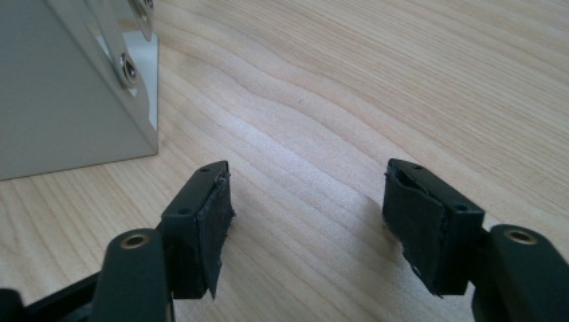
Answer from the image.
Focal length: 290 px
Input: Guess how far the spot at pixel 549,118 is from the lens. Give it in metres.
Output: 0.131 m
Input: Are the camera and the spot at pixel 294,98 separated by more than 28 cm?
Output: No
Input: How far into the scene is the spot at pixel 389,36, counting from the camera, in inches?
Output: 6.3 in
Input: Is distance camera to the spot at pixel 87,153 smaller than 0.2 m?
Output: Yes
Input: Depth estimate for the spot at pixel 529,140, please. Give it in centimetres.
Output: 12.5 cm
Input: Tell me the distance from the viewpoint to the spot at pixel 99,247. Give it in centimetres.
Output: 10.3 cm
